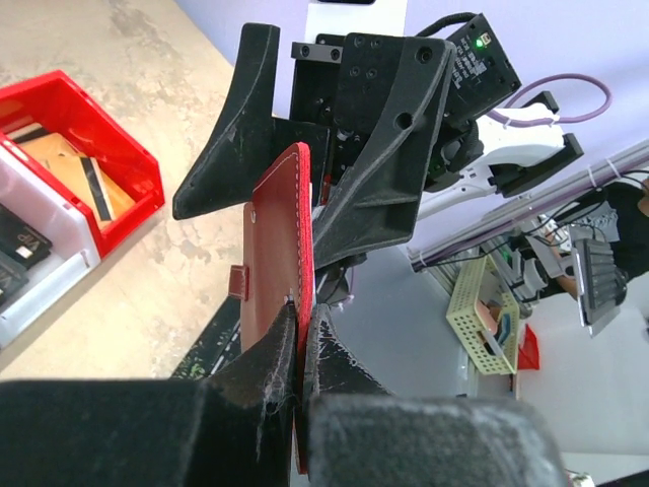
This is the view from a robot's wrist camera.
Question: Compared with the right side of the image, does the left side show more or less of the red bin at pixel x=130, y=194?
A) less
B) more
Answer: B

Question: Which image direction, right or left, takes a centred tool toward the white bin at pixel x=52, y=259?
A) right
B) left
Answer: B

